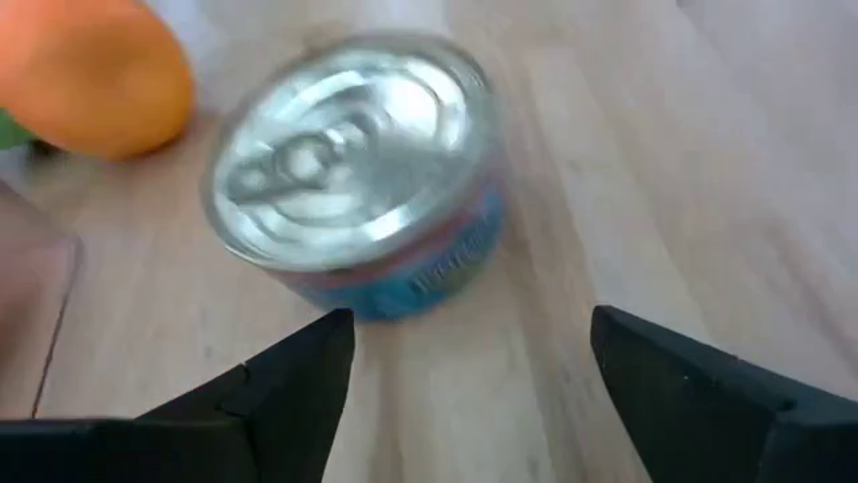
Question: Does the orange at (97, 81) need to move down or up in the image so that it reaches the small round silver tin can at (353, 200)?
Answer: Down

Question: Is the orange at (97, 81) closer to the camera or farther from it than the small round silver tin can at (353, 200)?
Answer: Farther

Question: Quick one: in the image, is the orange at (97, 81) right of the small round silver tin can at (353, 200) or left of it?
Answer: Left

